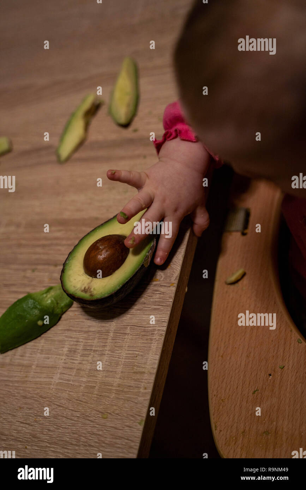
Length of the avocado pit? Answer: 4.3 cm
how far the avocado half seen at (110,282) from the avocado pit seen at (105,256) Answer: 2.2 cm
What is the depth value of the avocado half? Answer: 40.9 cm
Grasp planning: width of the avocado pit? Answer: 2.8 cm
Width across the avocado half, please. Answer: 5.6 cm
